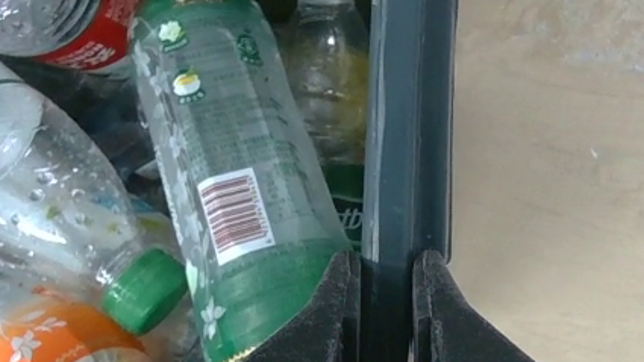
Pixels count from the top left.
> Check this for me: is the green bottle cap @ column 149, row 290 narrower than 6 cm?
Yes
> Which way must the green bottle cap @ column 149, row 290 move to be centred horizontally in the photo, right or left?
right
